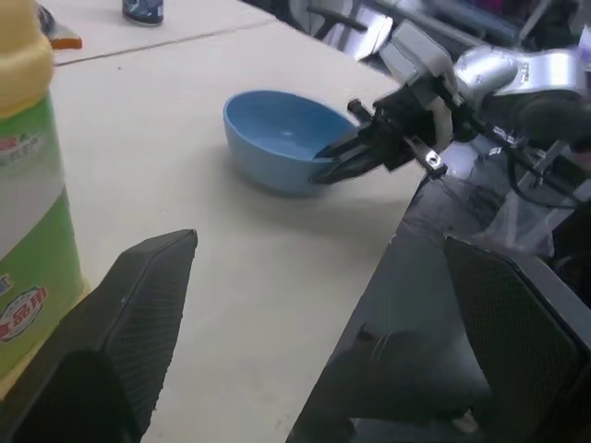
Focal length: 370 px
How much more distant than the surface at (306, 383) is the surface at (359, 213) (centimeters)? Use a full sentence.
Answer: From the camera, the surface at (359, 213) is more distant than the surface at (306, 383) by 12.9 cm.
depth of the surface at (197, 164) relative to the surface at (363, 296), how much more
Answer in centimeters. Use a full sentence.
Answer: The depth of the surface at (197, 164) exceeds that of the surface at (363, 296) by 5.0 cm.
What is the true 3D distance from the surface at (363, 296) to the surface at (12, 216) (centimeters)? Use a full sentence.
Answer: The distance from the surface at (363, 296) to the surface at (12, 216) is 24.5 cm.
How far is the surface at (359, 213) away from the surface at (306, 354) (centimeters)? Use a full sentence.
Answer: As the crow flies, the surface at (359, 213) to the surface at (306, 354) is 16.4 cm.
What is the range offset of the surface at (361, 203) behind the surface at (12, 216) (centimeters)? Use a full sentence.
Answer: The difference in camera distance, the surface at (361, 203) minus the surface at (12, 216), is 26.1 cm.
